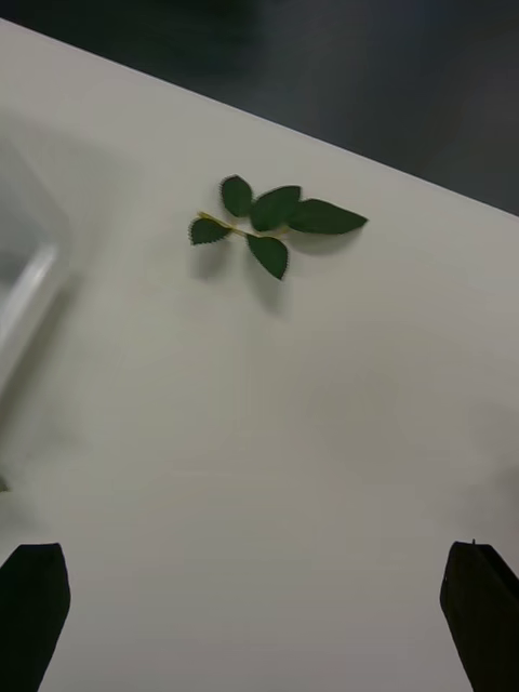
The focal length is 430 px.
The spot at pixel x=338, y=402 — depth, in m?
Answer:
About 0.313 m
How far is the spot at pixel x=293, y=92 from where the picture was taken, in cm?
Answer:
About 132.8 cm
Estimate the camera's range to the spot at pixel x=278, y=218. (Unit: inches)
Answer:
About 13.6 in
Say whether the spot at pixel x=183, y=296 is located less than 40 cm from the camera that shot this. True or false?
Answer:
True
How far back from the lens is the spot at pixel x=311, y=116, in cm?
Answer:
About 130.9 cm
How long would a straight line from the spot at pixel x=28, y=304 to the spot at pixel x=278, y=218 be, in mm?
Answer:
About 196 mm
